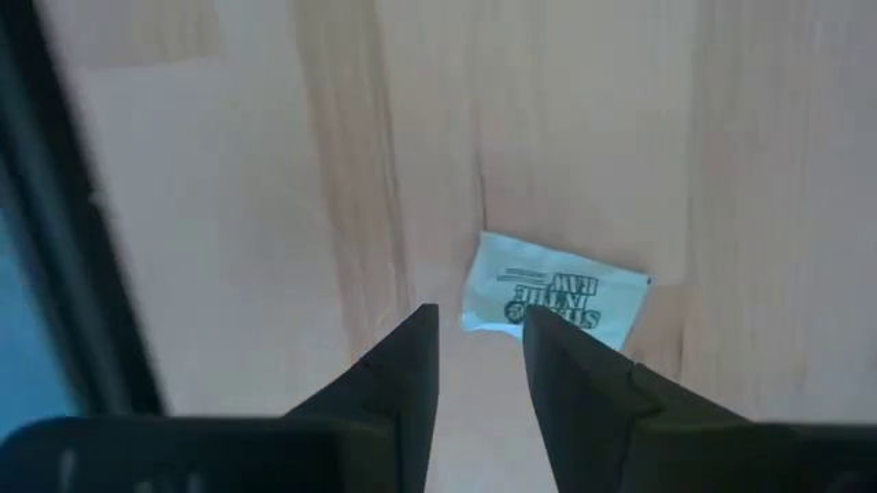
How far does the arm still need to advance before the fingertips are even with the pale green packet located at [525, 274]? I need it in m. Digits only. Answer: 0.031
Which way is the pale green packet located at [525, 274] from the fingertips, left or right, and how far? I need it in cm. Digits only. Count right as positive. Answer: 1.6
